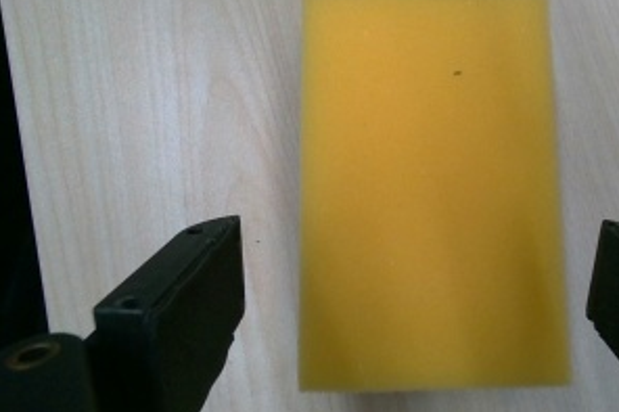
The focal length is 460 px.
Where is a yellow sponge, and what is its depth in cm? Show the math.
Position in the image: (436, 300)
Endpoints: (302, 188), (557, 188)
Size in the image = 557 − 302 = 255 px
Actual size ≈ 6.8 cm
Depth = focal length × actual size / size in the image = 460 × 6.8 / 255 = 12.3 cm
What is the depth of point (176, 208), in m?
0.15
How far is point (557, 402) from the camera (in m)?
0.15
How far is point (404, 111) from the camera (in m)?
0.12
